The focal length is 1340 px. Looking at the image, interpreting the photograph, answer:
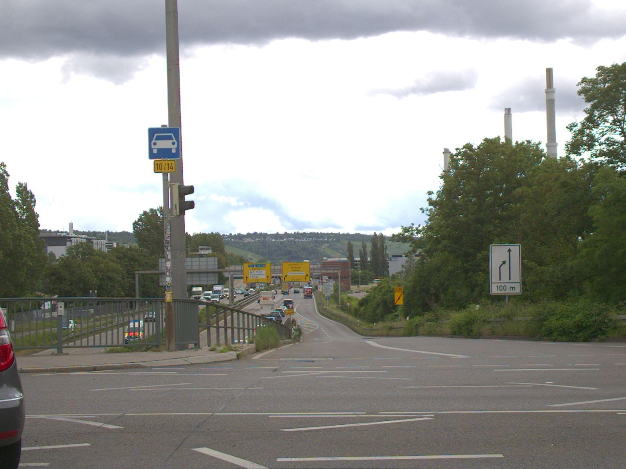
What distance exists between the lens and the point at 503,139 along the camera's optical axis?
259 ft

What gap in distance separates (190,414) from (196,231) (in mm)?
15835

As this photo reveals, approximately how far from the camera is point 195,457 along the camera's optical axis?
918 centimetres

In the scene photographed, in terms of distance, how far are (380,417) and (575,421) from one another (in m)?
1.69

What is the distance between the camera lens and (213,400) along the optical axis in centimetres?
1371

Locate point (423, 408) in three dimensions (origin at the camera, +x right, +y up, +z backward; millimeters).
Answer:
(1032, -1606, -12466)

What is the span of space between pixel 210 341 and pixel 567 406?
15591mm

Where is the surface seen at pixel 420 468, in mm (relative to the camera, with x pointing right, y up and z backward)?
(684, -1487, -8550)

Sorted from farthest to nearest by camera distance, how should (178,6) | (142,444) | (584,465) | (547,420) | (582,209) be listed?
(582,209)
(178,6)
(547,420)
(142,444)
(584,465)

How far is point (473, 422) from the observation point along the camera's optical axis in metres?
11.2

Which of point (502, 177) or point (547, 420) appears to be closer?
point (547, 420)

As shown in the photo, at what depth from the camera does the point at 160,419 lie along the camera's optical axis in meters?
11.9

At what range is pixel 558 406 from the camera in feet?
41.2

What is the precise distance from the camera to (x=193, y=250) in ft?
91.1

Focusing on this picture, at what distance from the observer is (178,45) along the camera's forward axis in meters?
27.8

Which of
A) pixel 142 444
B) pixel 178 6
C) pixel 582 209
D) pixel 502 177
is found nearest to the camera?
pixel 142 444

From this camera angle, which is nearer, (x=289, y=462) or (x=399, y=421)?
(x=289, y=462)

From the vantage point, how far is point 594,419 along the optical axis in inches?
443

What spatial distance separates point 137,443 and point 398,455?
209cm

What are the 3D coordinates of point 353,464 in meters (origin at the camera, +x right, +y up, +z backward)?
(0.27, -1.50, -8.79)

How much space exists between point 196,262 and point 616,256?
21688mm

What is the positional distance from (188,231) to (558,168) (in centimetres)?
5458

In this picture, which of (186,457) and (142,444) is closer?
(186,457)
